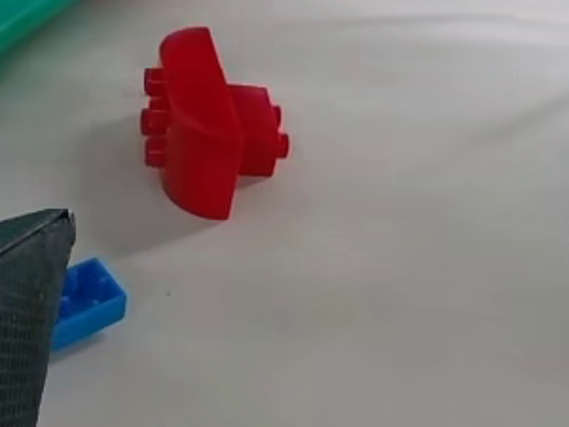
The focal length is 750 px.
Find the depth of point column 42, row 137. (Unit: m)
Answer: Around 0.247 m.
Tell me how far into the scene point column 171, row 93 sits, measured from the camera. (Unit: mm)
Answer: Point column 171, row 93 sits about 221 mm away.
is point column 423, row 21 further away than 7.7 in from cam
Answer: Yes.
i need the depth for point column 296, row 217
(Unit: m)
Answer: Estimated at 0.240 m.
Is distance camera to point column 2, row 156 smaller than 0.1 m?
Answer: No.
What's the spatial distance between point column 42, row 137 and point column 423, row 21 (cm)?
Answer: Roughly 19.3 cm.
